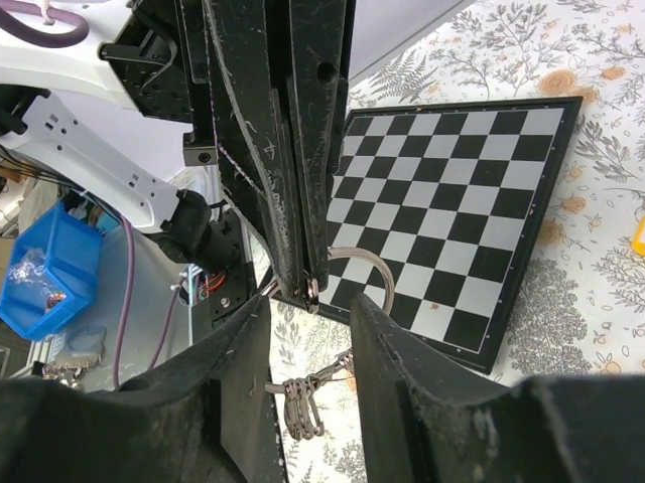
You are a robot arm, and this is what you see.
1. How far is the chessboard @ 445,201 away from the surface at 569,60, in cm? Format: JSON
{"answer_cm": 23.5}
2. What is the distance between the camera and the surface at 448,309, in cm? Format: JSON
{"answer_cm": 43.2}
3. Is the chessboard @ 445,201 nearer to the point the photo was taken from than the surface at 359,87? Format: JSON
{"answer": true}
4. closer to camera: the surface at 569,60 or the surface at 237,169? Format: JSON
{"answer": "surface at 237,169"}
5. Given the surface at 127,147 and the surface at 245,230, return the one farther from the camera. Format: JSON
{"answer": "surface at 127,147"}
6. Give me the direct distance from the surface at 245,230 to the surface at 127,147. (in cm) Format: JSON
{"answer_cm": 33.7}
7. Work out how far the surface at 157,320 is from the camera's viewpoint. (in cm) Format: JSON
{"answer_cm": 70.7}
